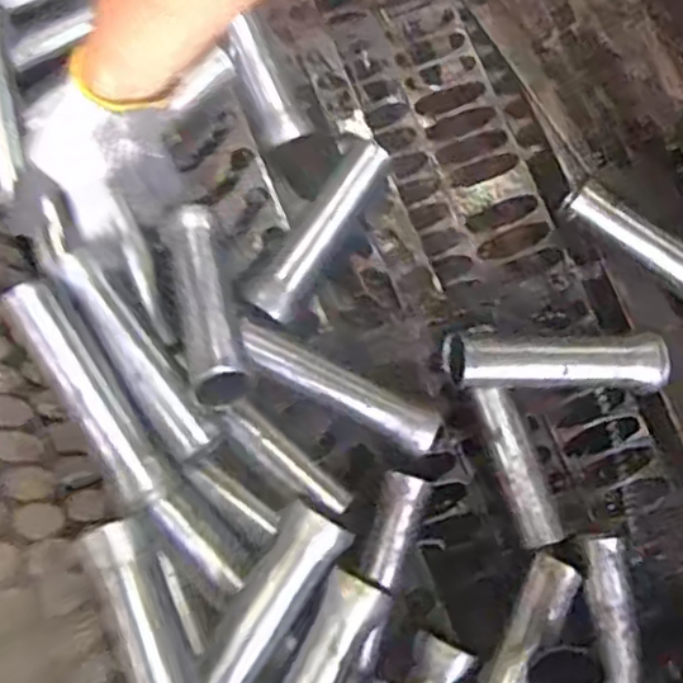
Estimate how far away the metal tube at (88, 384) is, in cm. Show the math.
Edges: (21, 283), (154, 502)
Real span ≈ 19.7 cm
Span in the image = √((154 - 21)² + (502 - 283)²) = 256 px
Focal length ≈ 820 px
Depth = focal length · real span / span in the image = 820 · 19.7 / 256 = 63.1 cm
